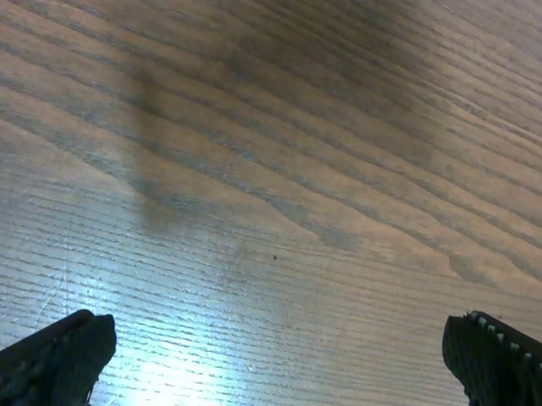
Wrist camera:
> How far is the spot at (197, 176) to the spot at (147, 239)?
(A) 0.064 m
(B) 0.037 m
B
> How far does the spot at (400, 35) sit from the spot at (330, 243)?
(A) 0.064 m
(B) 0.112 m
B
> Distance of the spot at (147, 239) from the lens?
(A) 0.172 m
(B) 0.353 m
A
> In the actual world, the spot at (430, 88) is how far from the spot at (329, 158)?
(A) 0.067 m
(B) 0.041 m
A
